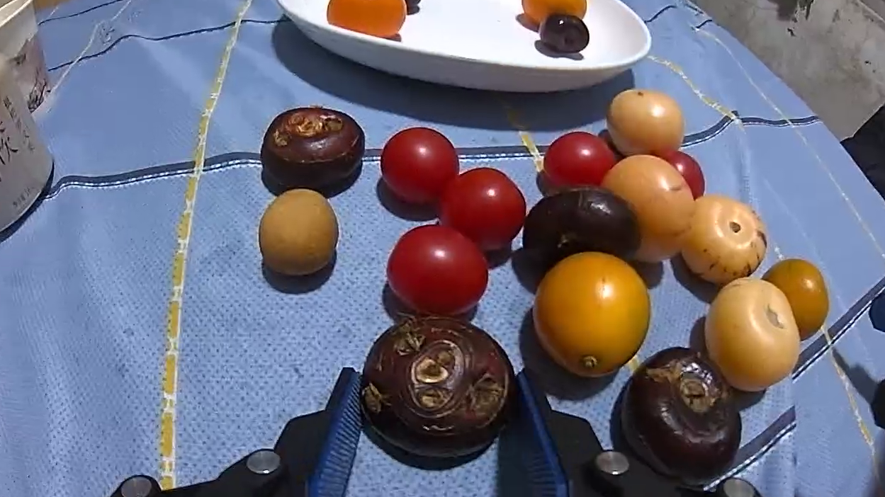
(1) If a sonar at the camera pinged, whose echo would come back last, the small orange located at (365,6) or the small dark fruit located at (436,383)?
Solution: the small orange
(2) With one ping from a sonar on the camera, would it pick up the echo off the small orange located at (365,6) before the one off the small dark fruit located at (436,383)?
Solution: no
